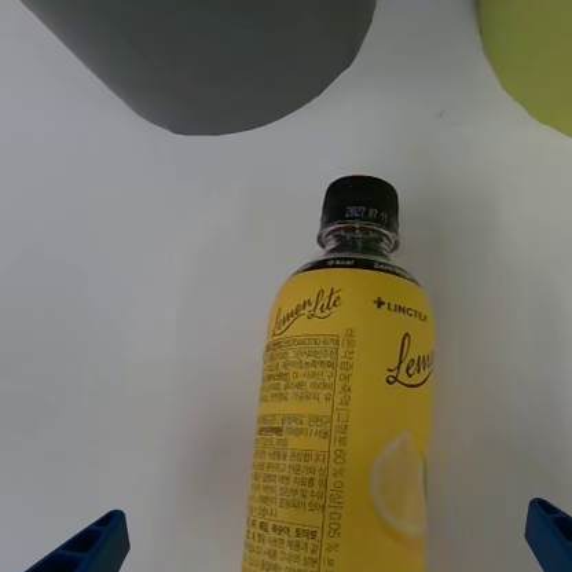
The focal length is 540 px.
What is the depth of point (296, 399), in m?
0.175
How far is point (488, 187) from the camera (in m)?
0.243
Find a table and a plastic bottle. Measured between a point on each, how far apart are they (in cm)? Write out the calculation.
Table: pixel (151, 377), depth ≈ 25.5 cm
Plastic bottle: pixel (337, 527), depth ≈ 16.3 cm
Offset across the image ≈ 9.6 cm
Depth offset = 25.5 - 16.3 = 9.2 cm
Straight-line distance = sqrt(offset across the image^2 + depth offset^2) = sqrt(9.6^2 + 9.2^2) = 13.3 cm
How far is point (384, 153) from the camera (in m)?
0.257
